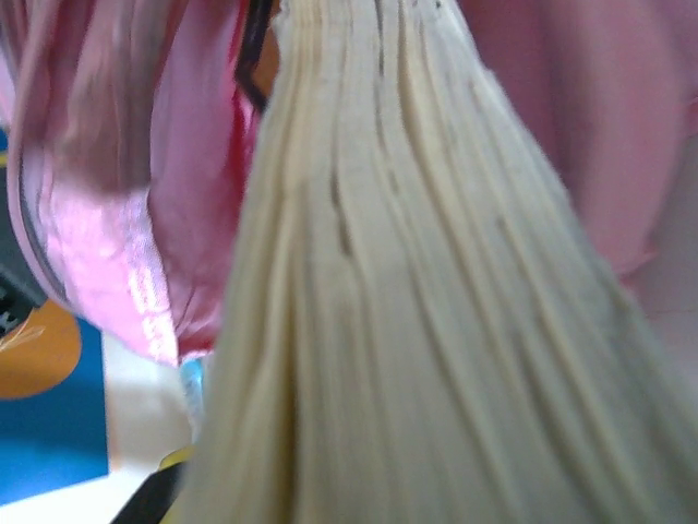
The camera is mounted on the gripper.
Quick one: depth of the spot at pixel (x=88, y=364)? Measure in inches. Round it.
~27 in
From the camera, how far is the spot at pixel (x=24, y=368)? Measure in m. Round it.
~0.64 m
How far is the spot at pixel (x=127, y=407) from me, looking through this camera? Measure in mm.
~706 mm
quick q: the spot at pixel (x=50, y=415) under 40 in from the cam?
Yes
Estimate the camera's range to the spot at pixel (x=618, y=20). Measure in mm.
~196 mm
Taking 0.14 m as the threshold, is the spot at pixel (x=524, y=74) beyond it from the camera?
Yes
